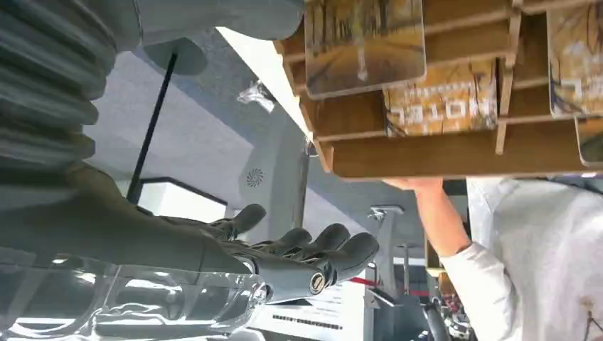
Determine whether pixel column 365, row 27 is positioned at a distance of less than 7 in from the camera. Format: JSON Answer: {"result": true}
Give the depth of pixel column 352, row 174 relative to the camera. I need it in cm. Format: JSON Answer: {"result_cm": 21.1}
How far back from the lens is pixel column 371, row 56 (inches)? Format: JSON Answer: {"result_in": 5.6}
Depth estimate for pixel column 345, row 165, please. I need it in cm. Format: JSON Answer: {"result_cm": 21.6}
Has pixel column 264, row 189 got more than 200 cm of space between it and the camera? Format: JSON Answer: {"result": false}
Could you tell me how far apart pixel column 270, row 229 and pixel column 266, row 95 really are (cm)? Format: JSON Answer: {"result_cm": 57.2}
